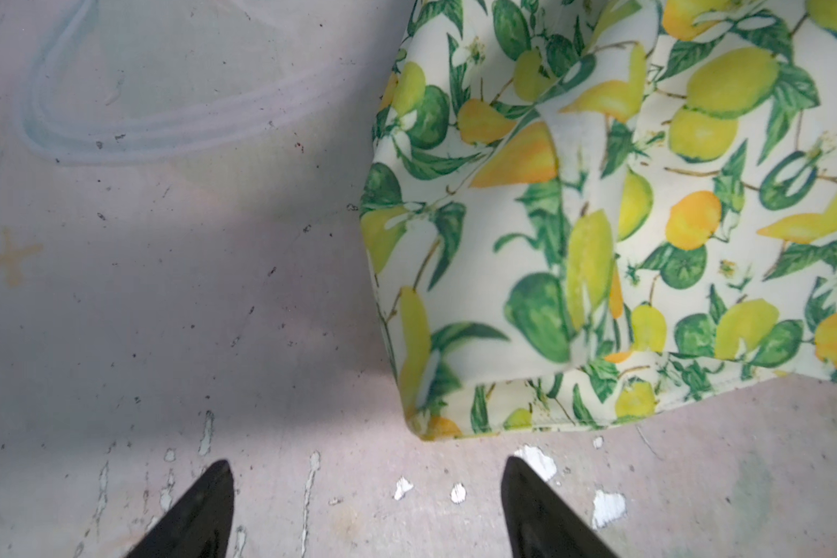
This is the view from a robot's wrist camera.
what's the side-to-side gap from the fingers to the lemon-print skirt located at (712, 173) 135 millimeters right.
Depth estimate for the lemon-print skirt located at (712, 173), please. Around 139 millimeters.
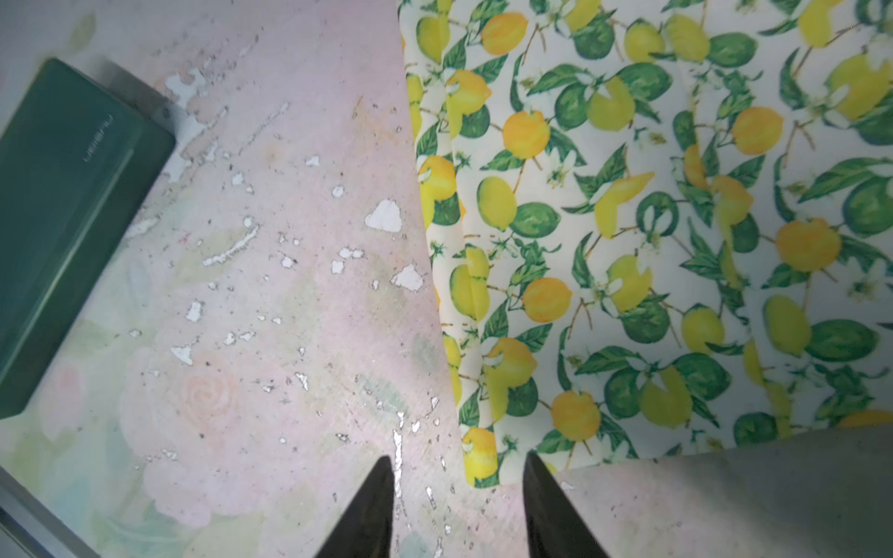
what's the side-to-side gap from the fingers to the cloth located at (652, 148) 101 millimeters right.
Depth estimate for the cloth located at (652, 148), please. Around 156 millimeters.
